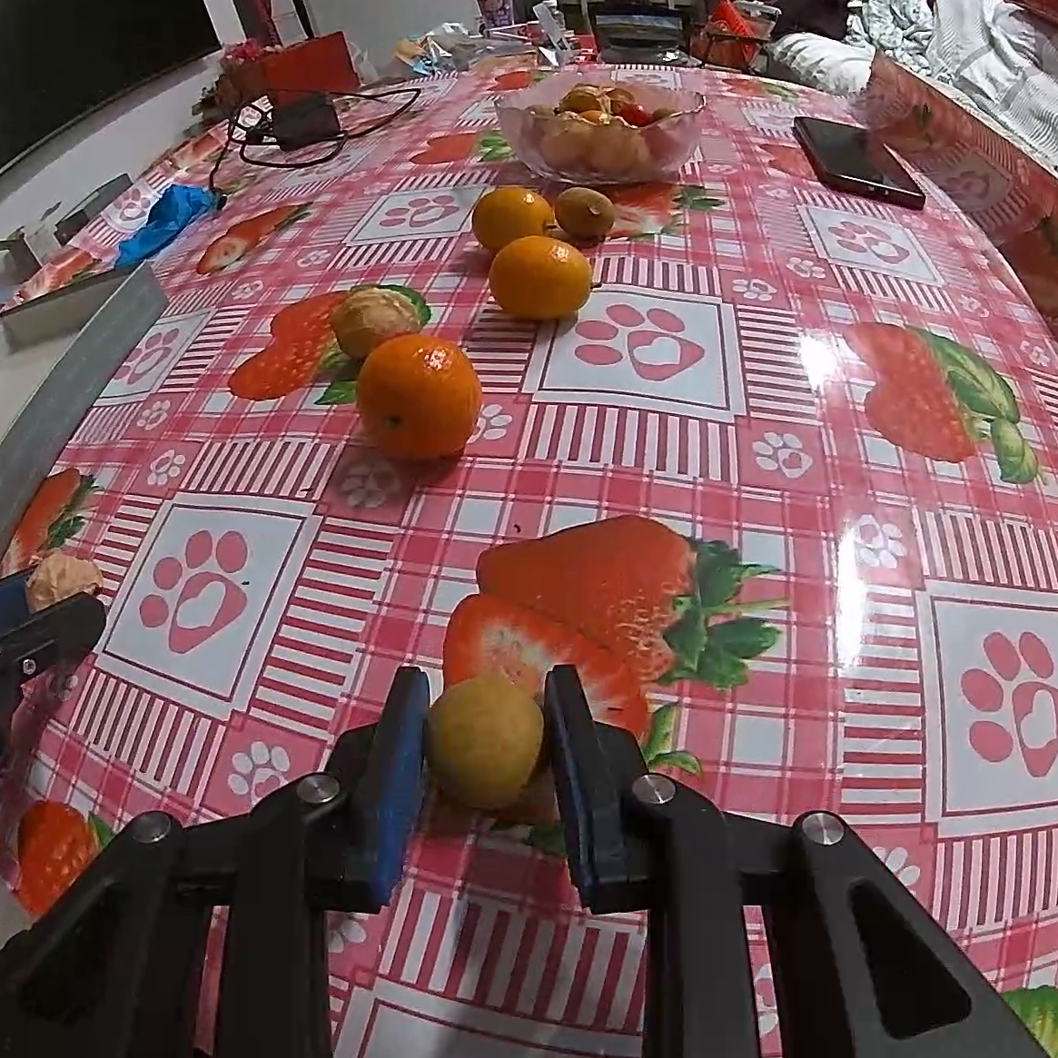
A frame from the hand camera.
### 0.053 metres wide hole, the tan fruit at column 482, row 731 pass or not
yes

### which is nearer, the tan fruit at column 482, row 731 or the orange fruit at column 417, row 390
The tan fruit is closer to the camera.

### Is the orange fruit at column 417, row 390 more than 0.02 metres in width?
yes

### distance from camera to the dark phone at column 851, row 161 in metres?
That's 0.259 metres.

